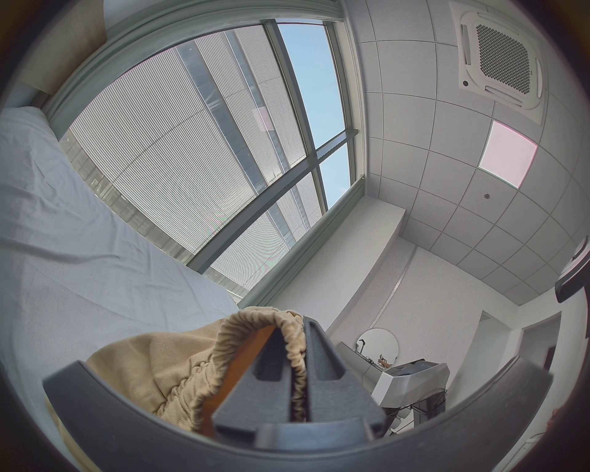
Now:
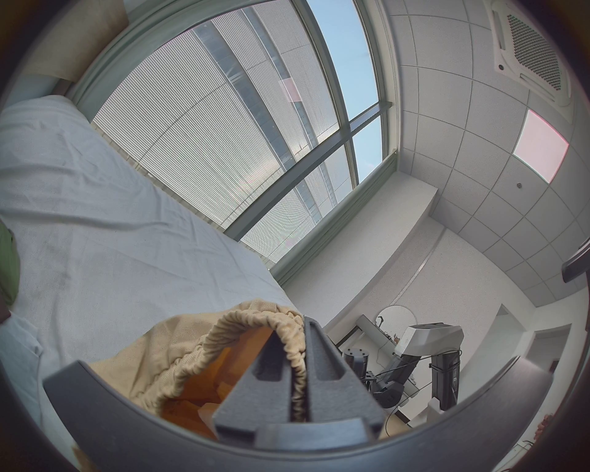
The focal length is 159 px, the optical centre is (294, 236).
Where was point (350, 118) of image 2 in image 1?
[317, 146]
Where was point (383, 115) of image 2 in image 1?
[349, 142]
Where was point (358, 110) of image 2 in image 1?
[324, 139]
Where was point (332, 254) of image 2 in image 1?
[304, 282]
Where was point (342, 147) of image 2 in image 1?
[309, 174]
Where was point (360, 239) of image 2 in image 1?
[332, 265]
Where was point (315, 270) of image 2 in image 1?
[288, 300]
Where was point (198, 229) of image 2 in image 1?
[154, 262]
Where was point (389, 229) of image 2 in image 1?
[360, 253]
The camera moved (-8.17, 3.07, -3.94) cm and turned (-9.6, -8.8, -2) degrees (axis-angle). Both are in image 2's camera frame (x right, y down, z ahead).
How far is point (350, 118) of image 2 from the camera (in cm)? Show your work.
Same point in image 1: (317, 146)
Lens distortion: too large to triangulate
Depth ≈ 153.9 cm
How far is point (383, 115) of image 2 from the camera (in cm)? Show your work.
Same point in image 1: (349, 142)
Lens distortion: too large to triangulate
Depth ≈ 174.9 cm
